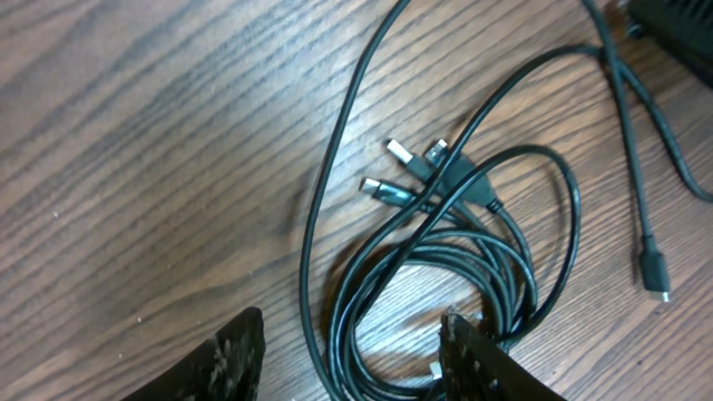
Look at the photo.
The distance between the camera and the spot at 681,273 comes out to 232 mm.
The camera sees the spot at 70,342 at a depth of 163 mm.
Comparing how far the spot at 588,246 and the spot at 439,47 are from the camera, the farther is the spot at 588,246.
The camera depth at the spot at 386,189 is 180 mm.
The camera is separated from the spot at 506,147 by 193 mm.
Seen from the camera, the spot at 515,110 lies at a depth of 191 mm.
